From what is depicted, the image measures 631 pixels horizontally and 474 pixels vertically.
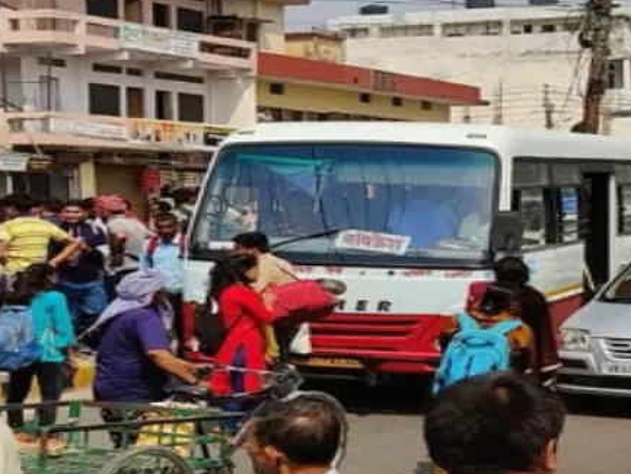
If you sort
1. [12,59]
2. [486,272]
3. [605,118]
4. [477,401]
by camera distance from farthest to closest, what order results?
1. [605,118]
2. [12,59]
3. [486,272]
4. [477,401]

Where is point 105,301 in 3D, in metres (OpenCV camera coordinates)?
(-2.07, 0.63, 13.85)

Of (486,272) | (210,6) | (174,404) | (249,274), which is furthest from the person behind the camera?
(210,6)

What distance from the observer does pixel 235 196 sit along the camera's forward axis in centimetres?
1233

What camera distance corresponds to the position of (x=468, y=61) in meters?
62.8

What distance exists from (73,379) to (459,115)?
161ft

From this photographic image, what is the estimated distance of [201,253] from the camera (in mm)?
12145

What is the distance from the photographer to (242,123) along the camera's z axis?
46306mm

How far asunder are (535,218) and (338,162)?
6.69 ft

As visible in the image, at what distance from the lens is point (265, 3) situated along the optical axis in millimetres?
51487

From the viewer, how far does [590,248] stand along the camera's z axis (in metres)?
15.5

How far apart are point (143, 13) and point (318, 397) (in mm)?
41838

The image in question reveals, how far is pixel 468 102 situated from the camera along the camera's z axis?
54673mm

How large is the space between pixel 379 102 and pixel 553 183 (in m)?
38.3

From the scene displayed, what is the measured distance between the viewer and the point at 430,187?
12.1 meters

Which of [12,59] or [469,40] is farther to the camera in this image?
[469,40]

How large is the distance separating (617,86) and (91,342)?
168 ft

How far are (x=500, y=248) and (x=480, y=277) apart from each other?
0.34 m

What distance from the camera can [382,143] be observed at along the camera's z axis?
12.2 meters

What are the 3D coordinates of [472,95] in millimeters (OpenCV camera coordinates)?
(5948, -5351, 54893)

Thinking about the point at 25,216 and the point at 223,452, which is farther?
the point at 25,216

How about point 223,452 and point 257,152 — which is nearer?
point 223,452

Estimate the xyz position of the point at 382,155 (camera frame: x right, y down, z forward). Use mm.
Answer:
(563, -688, 12154)
